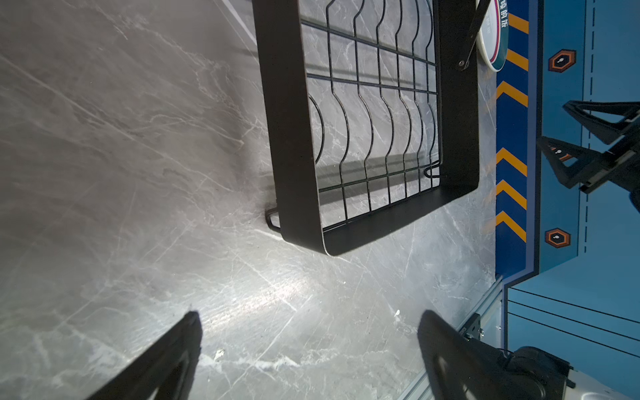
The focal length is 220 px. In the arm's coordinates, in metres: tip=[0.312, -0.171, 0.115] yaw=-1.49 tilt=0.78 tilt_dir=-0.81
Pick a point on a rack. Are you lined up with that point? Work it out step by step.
Rack: at (372, 96)
Where the gripper would land if lowered straight down: (234, 264)
Offset right in the image ≈ 0.160 m
Offset up in the image ≈ 0.159 m
Image right, in the arm's axes = (cos(yaw), sin(yaw)) = (cos(-1.49), sin(-1.49)) = (0.081, -0.997)
Image up, in the arm's axes = (-sin(yaw), cos(yaw)) = (0.997, 0.081)
Move = offset right × image right + offset up × image up = 0.160 × (0.081, -0.997) + 0.159 × (0.997, 0.081) = (0.171, -0.147) m
New position = tip + move = (0.312, -0.171) + (0.171, -0.147) = (0.483, -0.318) m
Distance to move = √(0.171² + (-0.147)²) = 0.225 m
Lined up (within 0.02 m)? 0.225 ≥ 0.02, so no
